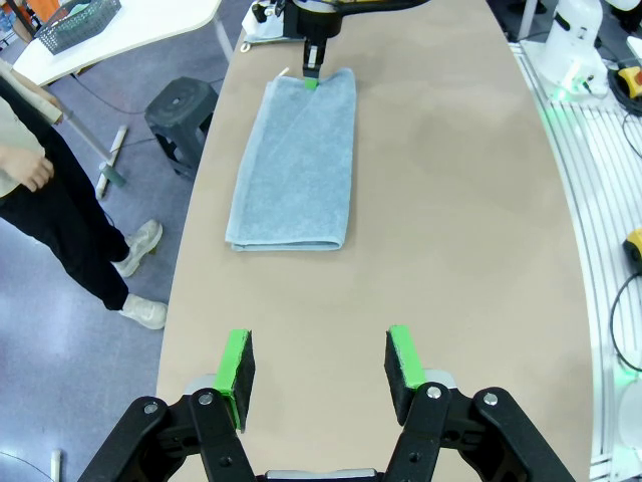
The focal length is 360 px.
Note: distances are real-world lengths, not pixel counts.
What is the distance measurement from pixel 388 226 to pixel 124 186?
1.774 metres

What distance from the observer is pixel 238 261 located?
50.8 centimetres

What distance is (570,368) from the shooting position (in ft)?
1.233

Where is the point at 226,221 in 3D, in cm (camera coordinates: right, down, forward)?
(-14.1, -4.2, 53.9)

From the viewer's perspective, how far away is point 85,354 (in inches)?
57.15

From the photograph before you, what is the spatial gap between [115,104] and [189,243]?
2.213 metres

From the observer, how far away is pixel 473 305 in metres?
0.432

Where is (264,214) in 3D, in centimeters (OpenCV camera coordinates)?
(-7.9, -5.0, 52.0)

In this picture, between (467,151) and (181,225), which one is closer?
(467,151)

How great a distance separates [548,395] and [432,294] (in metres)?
0.207

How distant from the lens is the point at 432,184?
50.7 centimetres

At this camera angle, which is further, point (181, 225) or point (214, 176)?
point (181, 225)

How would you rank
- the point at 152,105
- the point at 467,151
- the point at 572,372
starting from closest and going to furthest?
the point at 572,372, the point at 467,151, the point at 152,105

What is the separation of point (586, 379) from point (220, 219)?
57.4cm

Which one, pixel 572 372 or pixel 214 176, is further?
pixel 214 176

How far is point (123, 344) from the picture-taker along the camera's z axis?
4.726 feet

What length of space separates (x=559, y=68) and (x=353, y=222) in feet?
2.235

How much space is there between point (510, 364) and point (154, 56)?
9.314ft

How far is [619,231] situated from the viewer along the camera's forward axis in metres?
0.559

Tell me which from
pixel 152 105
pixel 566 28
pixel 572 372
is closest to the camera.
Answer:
pixel 572 372

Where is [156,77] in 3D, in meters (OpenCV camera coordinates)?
(-1.109, -1.171, 2.130)

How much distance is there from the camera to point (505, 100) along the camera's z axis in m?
0.550

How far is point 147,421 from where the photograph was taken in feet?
0.282
